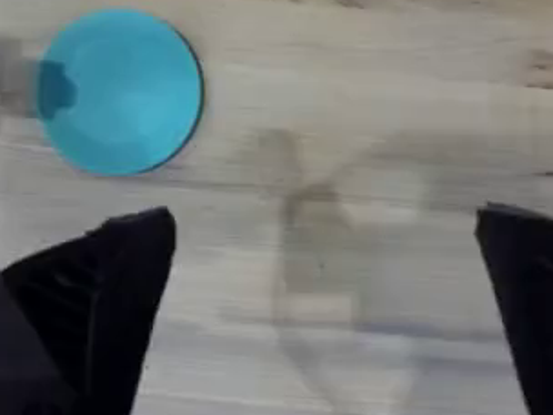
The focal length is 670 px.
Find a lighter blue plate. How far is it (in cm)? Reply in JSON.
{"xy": [120, 82], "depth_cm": 46.3}
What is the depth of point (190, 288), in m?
0.464
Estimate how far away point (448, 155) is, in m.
0.463
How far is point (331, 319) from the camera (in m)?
0.463
